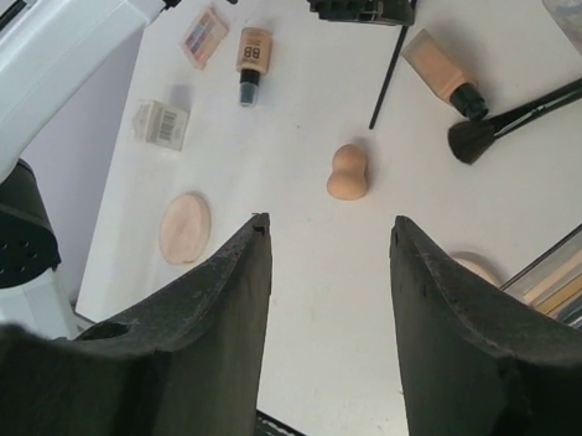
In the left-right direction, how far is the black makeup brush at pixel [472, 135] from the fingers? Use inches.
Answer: 4.5 in to the right
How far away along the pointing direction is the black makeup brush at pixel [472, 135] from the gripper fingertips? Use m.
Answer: Approx. 0.215 m
